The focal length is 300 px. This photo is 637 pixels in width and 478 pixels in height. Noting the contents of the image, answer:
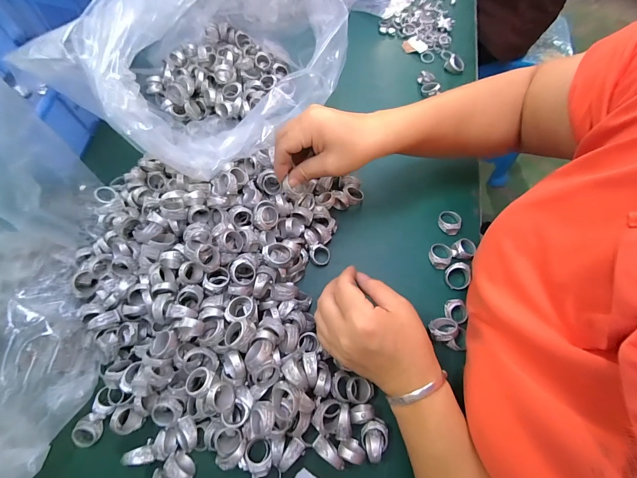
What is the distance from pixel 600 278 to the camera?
187 mm

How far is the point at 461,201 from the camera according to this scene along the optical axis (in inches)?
15.19

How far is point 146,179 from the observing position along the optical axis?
0.38m

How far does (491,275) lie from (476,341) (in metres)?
0.06

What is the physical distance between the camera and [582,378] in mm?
174

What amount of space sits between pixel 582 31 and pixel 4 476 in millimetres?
2460

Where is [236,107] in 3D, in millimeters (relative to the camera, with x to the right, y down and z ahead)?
(-112, -179, 413)

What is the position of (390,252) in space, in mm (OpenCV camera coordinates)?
(90, 17, 376)

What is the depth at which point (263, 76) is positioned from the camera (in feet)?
1.49

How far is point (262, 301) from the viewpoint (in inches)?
12.00

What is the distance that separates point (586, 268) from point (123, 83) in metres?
0.38

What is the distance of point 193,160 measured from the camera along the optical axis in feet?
1.09

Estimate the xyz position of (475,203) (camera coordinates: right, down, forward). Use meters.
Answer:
(0.198, -0.045, 0.383)

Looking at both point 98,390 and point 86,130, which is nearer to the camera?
point 98,390

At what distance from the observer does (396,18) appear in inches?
21.03

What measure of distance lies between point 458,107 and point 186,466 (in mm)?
431

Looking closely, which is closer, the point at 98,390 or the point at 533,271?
the point at 533,271

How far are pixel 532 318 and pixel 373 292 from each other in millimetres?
122

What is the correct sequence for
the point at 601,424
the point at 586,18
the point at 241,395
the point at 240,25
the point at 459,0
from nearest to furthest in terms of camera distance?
the point at 601,424
the point at 241,395
the point at 240,25
the point at 459,0
the point at 586,18

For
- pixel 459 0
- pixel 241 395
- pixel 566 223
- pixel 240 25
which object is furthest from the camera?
pixel 459 0

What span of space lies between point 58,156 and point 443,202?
1.516 feet

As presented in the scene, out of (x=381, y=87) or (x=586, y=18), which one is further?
(x=586, y=18)

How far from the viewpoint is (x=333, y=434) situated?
0.28 m
